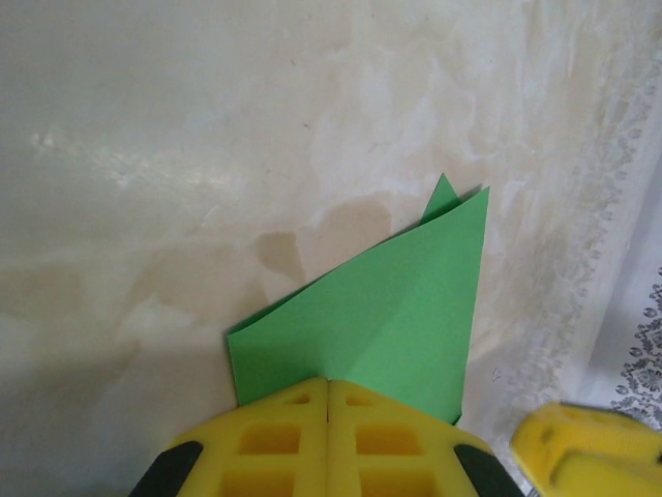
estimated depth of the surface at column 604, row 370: 591 millimeters
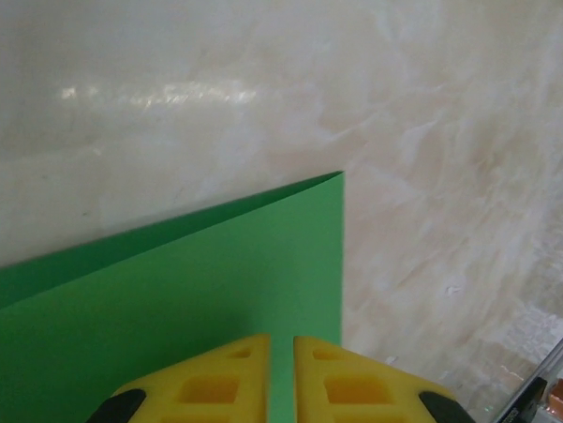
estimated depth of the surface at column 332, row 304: 127 millimeters
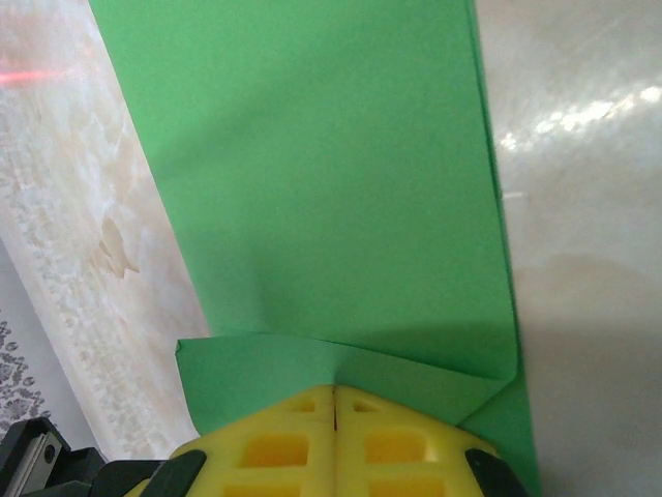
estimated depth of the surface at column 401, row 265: 66 millimeters
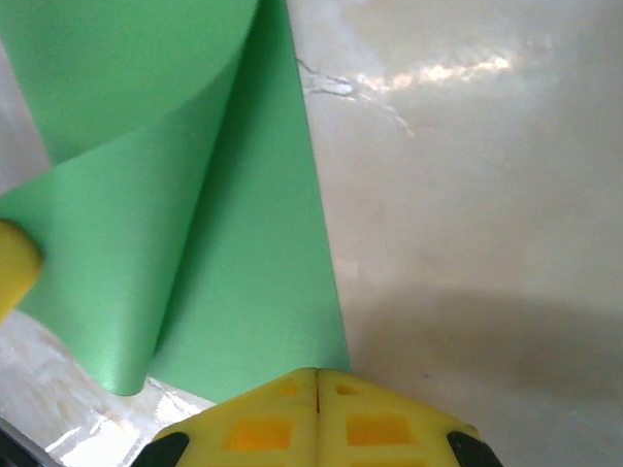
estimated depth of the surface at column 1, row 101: 133 millimeters
